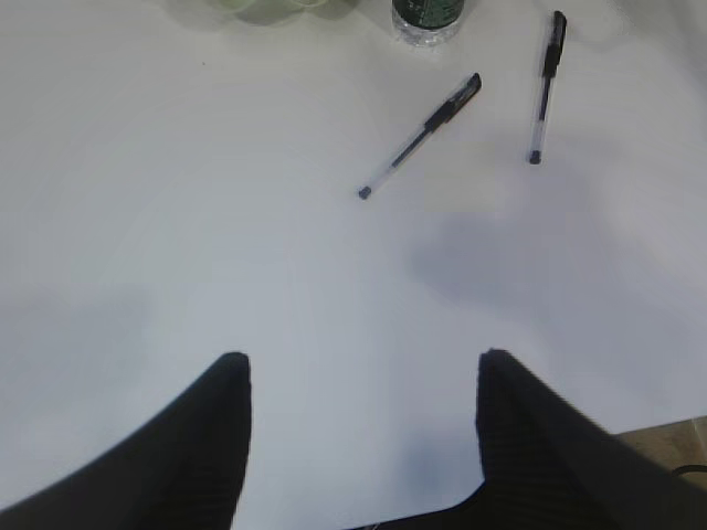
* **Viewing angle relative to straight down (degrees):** 15
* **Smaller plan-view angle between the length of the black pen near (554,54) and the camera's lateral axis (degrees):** 76
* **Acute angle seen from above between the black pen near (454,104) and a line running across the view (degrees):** 46
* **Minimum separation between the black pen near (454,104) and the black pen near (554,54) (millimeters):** 52
